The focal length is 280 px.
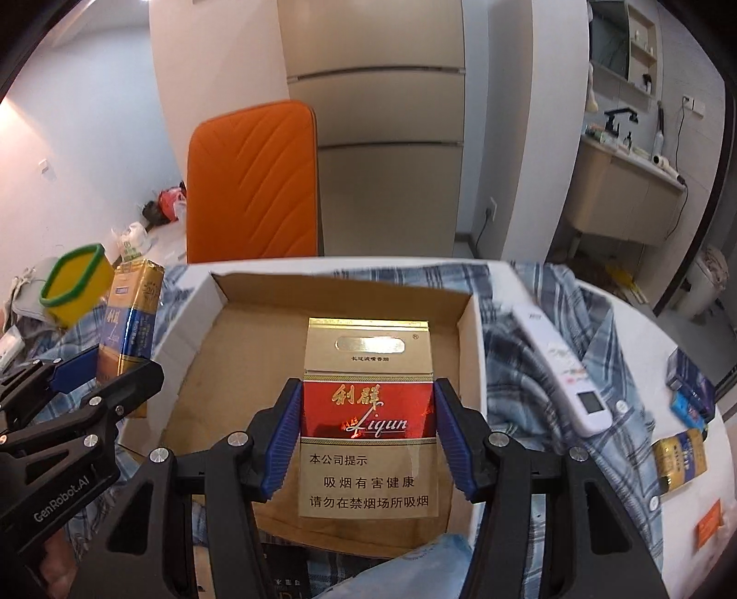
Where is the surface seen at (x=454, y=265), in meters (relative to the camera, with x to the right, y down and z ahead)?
(0.093, -0.049, 0.293)

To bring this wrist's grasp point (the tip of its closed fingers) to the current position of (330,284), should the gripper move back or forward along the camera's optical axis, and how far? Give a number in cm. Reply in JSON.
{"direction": "forward", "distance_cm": 9.6}

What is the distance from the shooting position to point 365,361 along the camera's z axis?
0.117 m

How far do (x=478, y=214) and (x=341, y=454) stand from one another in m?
1.496

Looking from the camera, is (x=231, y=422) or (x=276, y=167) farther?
(x=276, y=167)

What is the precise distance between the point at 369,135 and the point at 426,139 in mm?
173

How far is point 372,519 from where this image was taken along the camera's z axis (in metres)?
0.085

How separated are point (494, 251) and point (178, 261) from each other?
200.2 centimetres

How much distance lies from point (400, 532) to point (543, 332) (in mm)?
191

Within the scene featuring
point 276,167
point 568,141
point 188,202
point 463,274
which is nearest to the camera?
point 463,274

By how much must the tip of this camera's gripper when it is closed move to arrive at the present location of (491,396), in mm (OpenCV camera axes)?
(89, 26, 58)

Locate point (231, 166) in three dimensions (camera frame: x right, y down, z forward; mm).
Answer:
(-258, -271, 436)

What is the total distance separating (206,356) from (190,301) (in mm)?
52

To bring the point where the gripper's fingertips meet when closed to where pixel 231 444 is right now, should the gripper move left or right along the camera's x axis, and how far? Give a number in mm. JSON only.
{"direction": "left", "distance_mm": 41}

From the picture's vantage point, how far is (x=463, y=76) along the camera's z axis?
0.562 meters

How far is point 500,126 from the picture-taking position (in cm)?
90.5

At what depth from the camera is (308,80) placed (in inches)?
23.54

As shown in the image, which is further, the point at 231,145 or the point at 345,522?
the point at 231,145

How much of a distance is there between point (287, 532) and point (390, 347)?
0.132 m

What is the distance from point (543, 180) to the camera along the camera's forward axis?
0.828 metres

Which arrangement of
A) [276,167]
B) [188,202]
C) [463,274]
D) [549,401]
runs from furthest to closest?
[188,202] > [276,167] > [463,274] > [549,401]

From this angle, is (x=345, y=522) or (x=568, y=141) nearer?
(x=345, y=522)

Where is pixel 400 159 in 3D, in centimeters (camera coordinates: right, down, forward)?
(9.8, -46.6, 78.2)

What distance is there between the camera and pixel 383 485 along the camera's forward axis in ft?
0.303

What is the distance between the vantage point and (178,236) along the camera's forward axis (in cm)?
195.3

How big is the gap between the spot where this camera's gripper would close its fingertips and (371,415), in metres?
0.024

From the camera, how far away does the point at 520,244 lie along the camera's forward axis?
3.465 ft
